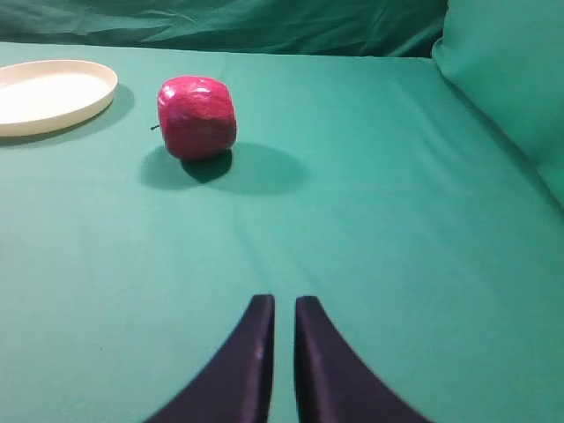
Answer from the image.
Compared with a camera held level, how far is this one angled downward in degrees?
38
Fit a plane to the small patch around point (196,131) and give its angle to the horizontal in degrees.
76
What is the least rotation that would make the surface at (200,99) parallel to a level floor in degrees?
32
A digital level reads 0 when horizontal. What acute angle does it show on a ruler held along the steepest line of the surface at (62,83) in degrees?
22
